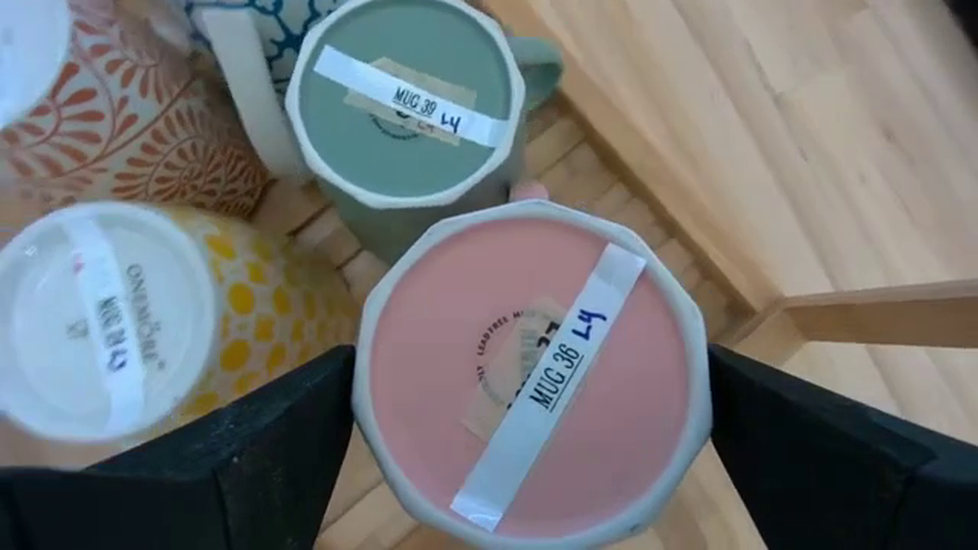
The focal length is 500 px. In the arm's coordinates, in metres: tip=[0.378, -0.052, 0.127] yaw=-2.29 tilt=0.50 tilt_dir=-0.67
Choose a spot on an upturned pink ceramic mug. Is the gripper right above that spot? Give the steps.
Upturned pink ceramic mug: at (534, 375)
Going straight down, the gripper lands at: (534, 363)
Offset right in the picture ~ -0.001 m
Offset up in the picture ~ -0.002 m
Picture right, in the arm's axes = (cos(yaw), sin(yaw)) = (cos(-2.29), sin(-2.29)) = (-0.659, -0.752)
Picture up, in the arm's axes = (-sin(yaw), cos(yaw)) = (0.752, -0.659)
Move = offset right * picture right + offset up * picture up = -0.001 * (-0.659, -0.752) + (-0.002) * (0.752, -0.659) = (-0.001, 0.002) m
New position = tip + move = (0.378, -0.052) + (-0.001, 0.002) = (0.377, -0.050) m
Length of the move = sqrt((-0.001)**2 + 0.002**2) = 0.002 m
Lined up (within 0.02 m)? 0.002 < 0.02, so yes
